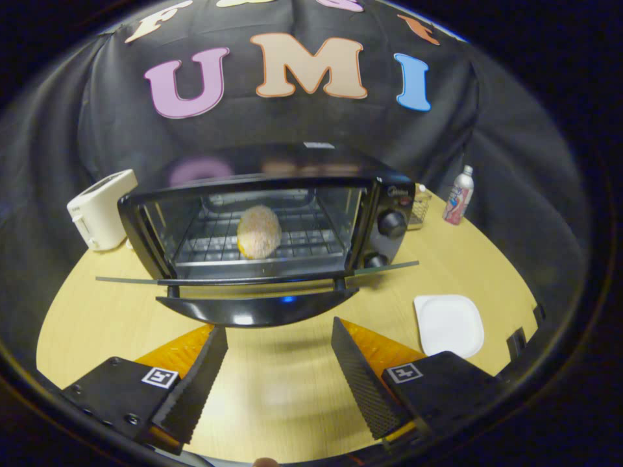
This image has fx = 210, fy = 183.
* **3D dist the white toaster near 101,209 to the bottle near 459,195:** 0.90 m
* **range to the bottle near 459,195:** 0.48 m
* **viewer distance to the white toaster near 101,209:** 0.30 m
